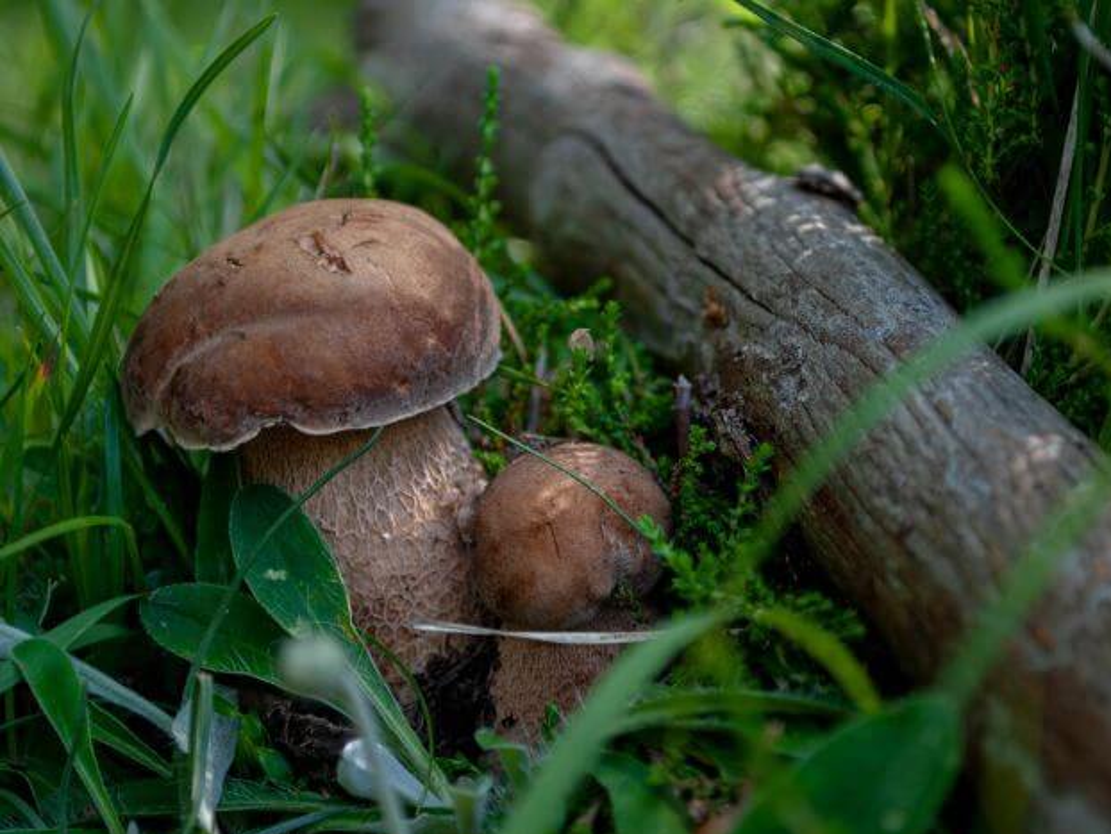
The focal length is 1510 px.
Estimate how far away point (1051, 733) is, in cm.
24.9
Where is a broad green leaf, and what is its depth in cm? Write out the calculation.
Pixel: (309, 593)
Edges: (238, 493), (442, 790)
Apparent size = √((442 - 238)² + (790 - 493)²) = 360 px
True size ≈ 7.8 cm
Depth = focal length · true size / apparent size = 1510 · 7.8 / 360 = 32.7 cm
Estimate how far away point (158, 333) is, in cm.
32.7
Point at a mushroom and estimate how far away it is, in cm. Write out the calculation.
Pixel: (336, 379)
Edges: (250, 225), (458, 647)
Apparent size = √((458 - 250)² + (647 - 225)²) = 470 px
True size ≈ 10.2 cm
Depth = focal length · true size / apparent size = 1510 · 10.2 / 470 = 32.8 cm
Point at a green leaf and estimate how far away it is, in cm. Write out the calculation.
Pixel: (136, 229)
Edges: (54, 436), (272, 15)
Apparent size = √((272 - 54)² + (436 - 15)²) = 474 px
True size ≈ 10.5 cm
Depth = focal length · true size / apparent size = 1510 · 10.5 / 474 = 33.4 cm
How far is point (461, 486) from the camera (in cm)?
35.8
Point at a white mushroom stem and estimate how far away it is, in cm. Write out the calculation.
Pixel: (388, 525)
Edges: (342, 433), (456, 650)
Apparent size = √((456 - 342)² + (650 - 433)²) = 245 px
True size ≈ 5.7 cm
Depth = focal length · true size / apparent size = 1510 · 5.7 / 245 = 35.1 cm
